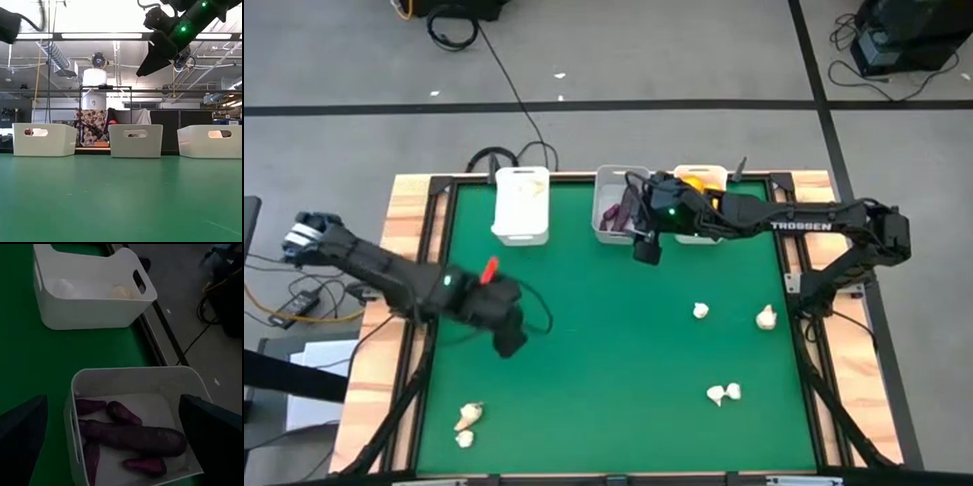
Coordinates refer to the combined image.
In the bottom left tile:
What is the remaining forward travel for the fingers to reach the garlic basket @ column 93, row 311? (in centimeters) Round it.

Only counting the approach direction, the garlic basket @ column 93, row 311 is forward of the fingertip plane by 26cm.

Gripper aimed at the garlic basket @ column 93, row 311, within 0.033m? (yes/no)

Yes

